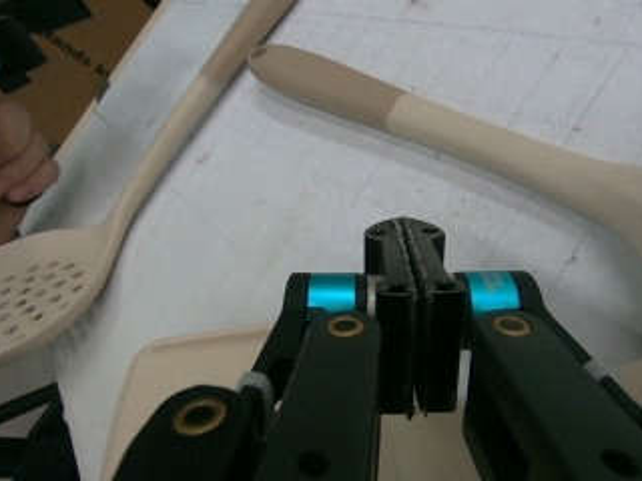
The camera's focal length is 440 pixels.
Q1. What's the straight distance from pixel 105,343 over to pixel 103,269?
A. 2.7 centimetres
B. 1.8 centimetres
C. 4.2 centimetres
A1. C

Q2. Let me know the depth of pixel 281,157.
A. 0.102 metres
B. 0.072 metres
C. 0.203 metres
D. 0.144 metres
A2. C

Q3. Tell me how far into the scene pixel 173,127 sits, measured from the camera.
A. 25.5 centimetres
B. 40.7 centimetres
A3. A

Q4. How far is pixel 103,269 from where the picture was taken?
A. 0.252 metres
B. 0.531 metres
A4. A

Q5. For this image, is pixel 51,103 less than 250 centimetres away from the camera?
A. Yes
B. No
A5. A

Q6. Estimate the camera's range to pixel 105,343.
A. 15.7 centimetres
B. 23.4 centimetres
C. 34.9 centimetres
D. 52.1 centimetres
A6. B

